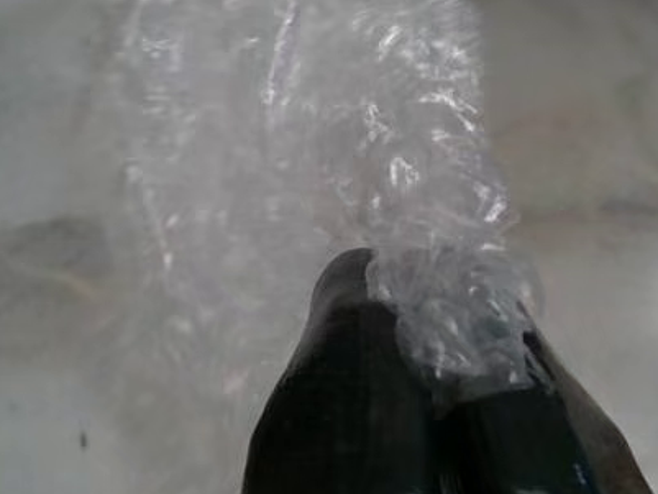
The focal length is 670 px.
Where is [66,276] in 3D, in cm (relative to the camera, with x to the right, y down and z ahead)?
(-29.6, 3.4, 72.9)

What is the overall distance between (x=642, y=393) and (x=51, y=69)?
0.792 m

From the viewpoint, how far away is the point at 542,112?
0.825 metres

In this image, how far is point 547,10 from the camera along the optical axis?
850mm

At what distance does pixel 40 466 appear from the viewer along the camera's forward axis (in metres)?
0.678

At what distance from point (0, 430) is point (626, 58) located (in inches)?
33.87

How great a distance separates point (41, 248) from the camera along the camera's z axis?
29.21 inches

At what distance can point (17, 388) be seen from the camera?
2.285 ft

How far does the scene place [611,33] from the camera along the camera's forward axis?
0.850 m

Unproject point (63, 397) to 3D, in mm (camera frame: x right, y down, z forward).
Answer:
(-284, 161, 693)

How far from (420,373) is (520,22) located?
867 mm

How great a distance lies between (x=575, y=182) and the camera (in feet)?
2.662

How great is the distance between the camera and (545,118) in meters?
0.824

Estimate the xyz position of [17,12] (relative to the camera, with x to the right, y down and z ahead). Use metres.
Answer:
(-0.400, -0.300, 0.817)

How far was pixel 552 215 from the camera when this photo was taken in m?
0.801

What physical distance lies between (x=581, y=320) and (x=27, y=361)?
24.42 inches
